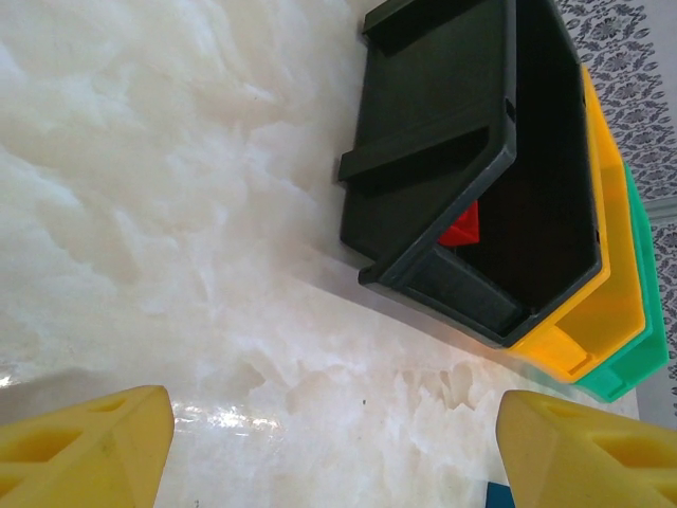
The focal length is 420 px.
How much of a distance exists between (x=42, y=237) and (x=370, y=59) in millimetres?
181

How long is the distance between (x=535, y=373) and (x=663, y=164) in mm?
571

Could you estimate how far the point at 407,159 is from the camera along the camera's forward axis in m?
0.161

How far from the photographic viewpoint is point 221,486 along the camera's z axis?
0.129m

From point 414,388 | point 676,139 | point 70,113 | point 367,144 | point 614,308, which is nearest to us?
point 70,113

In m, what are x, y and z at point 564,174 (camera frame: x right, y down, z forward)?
(0.130, -0.047, 0.230)

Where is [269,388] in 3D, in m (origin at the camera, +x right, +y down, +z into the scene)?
(-0.022, 0.046, 0.147)

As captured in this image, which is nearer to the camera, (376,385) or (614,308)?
(376,385)

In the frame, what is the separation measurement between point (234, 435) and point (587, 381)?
0.286 meters

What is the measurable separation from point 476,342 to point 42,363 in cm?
23.8

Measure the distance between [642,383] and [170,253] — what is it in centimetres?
85.6

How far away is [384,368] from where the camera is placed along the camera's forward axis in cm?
19.6

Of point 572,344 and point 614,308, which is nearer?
point 572,344

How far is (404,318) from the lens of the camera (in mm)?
214

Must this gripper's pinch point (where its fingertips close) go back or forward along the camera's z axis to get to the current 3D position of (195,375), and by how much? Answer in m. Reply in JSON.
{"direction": "forward", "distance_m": 0.034}

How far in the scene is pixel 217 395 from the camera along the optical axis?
0.434 feet

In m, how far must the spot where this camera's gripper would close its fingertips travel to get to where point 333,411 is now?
0.079

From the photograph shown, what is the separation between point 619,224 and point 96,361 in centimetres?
35.0

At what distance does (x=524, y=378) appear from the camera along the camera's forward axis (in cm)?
32.0

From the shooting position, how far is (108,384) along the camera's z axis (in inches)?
4.33

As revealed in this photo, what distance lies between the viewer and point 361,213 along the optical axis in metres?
0.181

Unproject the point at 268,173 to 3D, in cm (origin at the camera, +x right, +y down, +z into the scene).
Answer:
(-2.5, -3.3, 16.2)

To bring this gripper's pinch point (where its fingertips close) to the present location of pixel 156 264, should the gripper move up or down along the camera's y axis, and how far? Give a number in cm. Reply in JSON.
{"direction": "up", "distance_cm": 3.2}

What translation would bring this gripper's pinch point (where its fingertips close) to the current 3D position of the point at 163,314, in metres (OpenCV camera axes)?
(-0.051, -0.017, 0.030)

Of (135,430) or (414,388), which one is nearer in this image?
(135,430)

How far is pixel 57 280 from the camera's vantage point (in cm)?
10.5

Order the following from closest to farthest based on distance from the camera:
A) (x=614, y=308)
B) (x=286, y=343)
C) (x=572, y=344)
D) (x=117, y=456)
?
(x=117, y=456)
(x=286, y=343)
(x=572, y=344)
(x=614, y=308)
